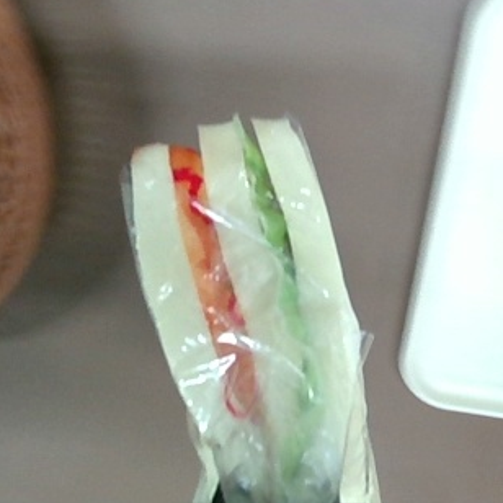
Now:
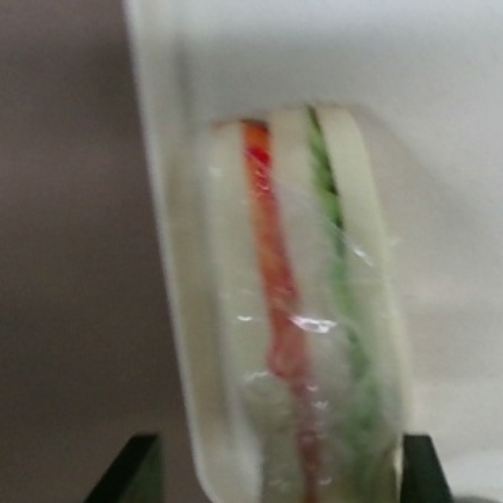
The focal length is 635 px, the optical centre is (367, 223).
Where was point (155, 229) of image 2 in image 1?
[423, 201]
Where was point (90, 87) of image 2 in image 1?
[413, 111]
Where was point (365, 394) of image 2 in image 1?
moved
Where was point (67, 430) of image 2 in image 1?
hidden
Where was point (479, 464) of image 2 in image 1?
out of view
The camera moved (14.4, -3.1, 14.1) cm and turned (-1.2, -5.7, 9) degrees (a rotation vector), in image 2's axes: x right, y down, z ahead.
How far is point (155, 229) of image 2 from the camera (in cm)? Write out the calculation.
Match in image 1: (423, 201)
Lens distortion: small
With the camera's turn undone = (423, 201) rotated by (1.2, 5.7, -9) degrees = (482, 174)
Parallax in x = 482 − 155 = 327 px
Pixels from centre = 482 − 367 = 115 px
Depth = (focal length × move right − pixels from centre × move ahead) ÷ parallax = (635 × 14.4 − 115 × 14.1) ÷ 327 = (9144 − 1621.5) ÷ 327 = 7522.5 ÷ 327 = 23.0 cm
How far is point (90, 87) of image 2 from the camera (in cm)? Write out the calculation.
Match in image 1: (413, 111)
Lens distortion: small
With the camera's turn undone = (413, 111) rotated by (1.2, 5.7, -9) degrees = (458, 85)
Parallax in x = 458 − 90 = 368 px
Pixels from centre = 458 − 367 = 91 px
Depth = (focal length × move right − pixels from centre × move ahead) ÷ parallax = (635 × 14.4 − 91 × 14.1) ÷ 368 = (9144 − 1283.1) ÷ 368 = 7860.9 ÷ 368 = 21.4 cm
